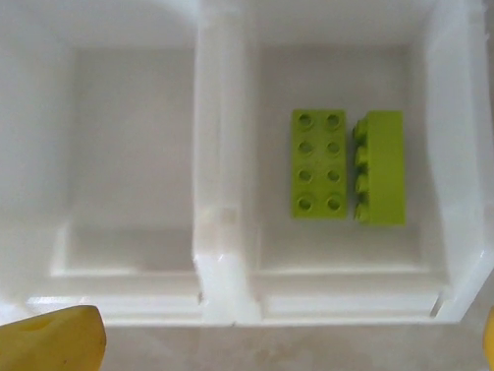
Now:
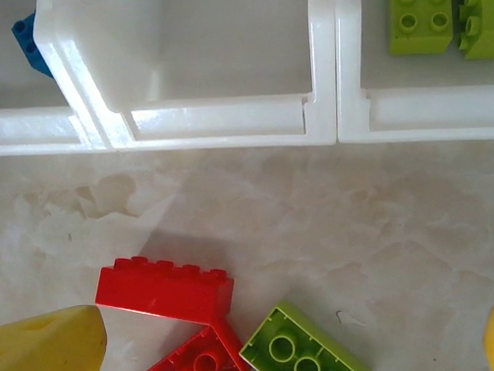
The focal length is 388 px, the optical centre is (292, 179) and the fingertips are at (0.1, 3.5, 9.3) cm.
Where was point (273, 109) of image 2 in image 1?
[170, 301]
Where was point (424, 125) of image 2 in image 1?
[313, 315]
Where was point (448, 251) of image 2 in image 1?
out of view
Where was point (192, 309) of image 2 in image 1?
out of view
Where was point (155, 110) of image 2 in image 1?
[53, 297]
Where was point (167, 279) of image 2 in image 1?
out of view
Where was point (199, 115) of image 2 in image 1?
[98, 301]
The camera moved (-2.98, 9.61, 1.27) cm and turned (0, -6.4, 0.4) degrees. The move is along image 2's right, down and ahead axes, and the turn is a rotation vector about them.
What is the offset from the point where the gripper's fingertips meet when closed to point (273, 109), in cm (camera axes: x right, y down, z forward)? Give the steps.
Match in image 1: (170, 301)
Lens distortion: small
Corrected for the turn = (170, 301) rotated by (0, 6.4, -0.4) degrees = (217, 298)
Shift in y = 298 - 109 = 189 px
Pixels from centre = 298 - 179 = 119 px
Depth = (focal length * move down - pixels from centre * move ahead) / shift = (388 * 9.61 - 119 * 1.27) / 189 = (3728.68 - 151.13) / 189 = 3577.55 / 189 = 18.9 cm
Right of the camera = (x - centre x) * depth / focal length = (273 - 292) * 18.9 / 388 = -0.9 cm
Down from the camera = (y - centre y) * depth / focal length = (109 - 179) * 18.9 / 388 = -3.4 cm
From the fingertips = (right, down, depth) - fingertips = (-0.9, -3.4, 18.9) - (0.1, 3.5, 9.3) = (-1.0, -6.9, 9.6) cm
Would the fingertips close on that exact spot? no
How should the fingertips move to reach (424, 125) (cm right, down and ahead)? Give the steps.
Match in image 1: (313, 315)
Lens distortion: small
Corrected for the turn = (313, 315) rotated by (0, 6.4, -0.4) degrees = (358, 316)
Shift in y = 316 - 125 = 191 px
Pixels from centre = 316 - 179 = 137 px
Depth = (focal length * move down - pixels from centre * move ahead) / shift = (388 * 9.61 - 137 * 1.27) / 191 = (3728.68 - 173.99) / 191 = 3554.69 / 191 = 18.6 cm
Right of the camera = (x - centre x) * depth / focal length = (424 - 292) * 18.6 / 388 = 6.3 cm
Down from the camera = (y - centre y) * depth / focal length = (125 - 179) * 18.6 / 388 = -2.6 cm
From the fingertips = (right, down, depth) - fingertips = (6.3, -2.6, 18.6) - (0.1, 3.5, 9.3) = (6.2, -6.1, 9.3) cm
Would the fingertips close on that exact spot? no
